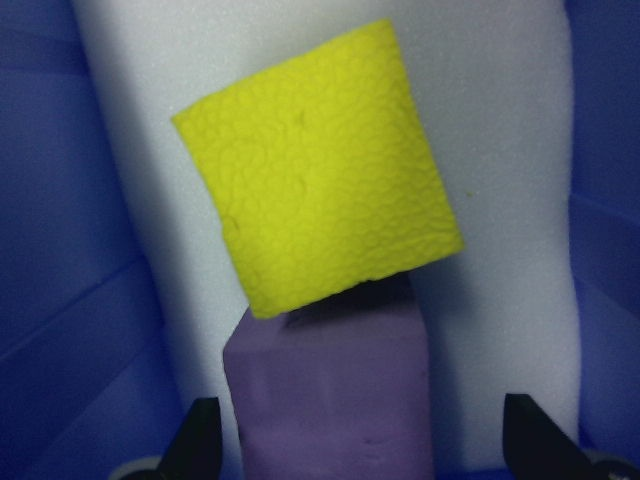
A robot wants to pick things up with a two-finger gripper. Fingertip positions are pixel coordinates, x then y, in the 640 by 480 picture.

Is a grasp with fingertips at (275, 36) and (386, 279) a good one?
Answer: Yes

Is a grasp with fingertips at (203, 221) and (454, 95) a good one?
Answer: Yes

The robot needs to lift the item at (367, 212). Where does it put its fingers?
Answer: [[209, 213], [450, 121]]

